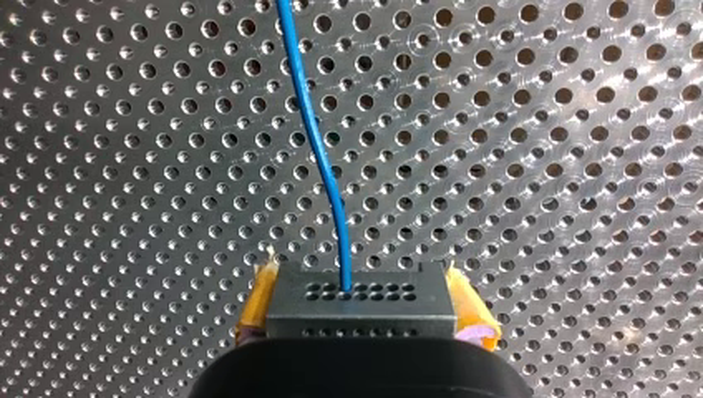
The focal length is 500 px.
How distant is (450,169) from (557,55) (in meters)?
0.08

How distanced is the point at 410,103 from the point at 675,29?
128 millimetres

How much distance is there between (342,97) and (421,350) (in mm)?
204

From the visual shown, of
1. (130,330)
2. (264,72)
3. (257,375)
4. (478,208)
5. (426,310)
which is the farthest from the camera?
(130,330)

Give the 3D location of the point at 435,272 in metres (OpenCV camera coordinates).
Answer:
(0.019, 0.014, 0.119)

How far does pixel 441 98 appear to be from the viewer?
0.27 metres

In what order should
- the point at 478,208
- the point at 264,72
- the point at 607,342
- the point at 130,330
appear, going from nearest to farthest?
the point at 264,72 < the point at 478,208 < the point at 607,342 < the point at 130,330

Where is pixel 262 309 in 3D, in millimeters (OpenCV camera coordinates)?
(-21, 22, 115)

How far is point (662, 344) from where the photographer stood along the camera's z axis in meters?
0.31

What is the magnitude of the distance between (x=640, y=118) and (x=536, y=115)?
51mm

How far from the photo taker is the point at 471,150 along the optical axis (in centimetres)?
27.2

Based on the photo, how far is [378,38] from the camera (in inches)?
9.96

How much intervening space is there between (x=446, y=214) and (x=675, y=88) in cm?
12.9

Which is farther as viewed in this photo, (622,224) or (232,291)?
(232,291)

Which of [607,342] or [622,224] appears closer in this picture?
[622,224]

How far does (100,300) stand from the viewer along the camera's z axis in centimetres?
35.5

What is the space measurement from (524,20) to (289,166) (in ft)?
0.48

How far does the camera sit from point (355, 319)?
0.10 metres

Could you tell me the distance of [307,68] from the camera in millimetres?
264

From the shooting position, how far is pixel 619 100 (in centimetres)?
25.1

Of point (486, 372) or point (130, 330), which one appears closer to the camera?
point (486, 372)

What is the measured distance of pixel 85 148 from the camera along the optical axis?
0.30 metres

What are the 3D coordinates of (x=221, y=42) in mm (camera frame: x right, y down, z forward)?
(-70, -90, 264)
